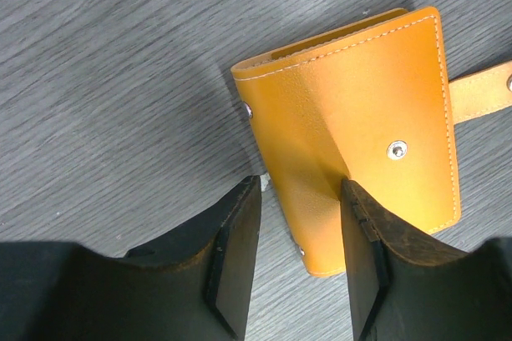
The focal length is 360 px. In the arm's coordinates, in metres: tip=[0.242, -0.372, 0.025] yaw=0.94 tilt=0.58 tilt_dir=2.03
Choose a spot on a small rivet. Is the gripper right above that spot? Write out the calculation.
Small rivet: at (399, 147)
Spot straight below the gripper: (297, 186)
Error right in the picture ≈ 0.042 m
Error up in the picture ≈ 0.016 m
Picture right, in the arm's axes = (cos(yaw), sin(yaw)) = (cos(0.94), sin(0.94)) = (0.590, 0.808)
Picture up, in the arm's axes = (-sin(yaw), cos(yaw)) = (-0.808, 0.590)
Move = error right × picture right + error up × picture up = 0.042 × (0.590, 0.808) + 0.016 × (-0.808, 0.590) = (0.012, 0.043) m
New position = tip + move = (0.242, -0.372) + (0.012, 0.043) = (0.254, -0.329) m
Length of the move = √(0.012² + 0.043²) = 0.045 m
Lined up (within 0.02 m)? 0.045 ≥ 0.02, so no
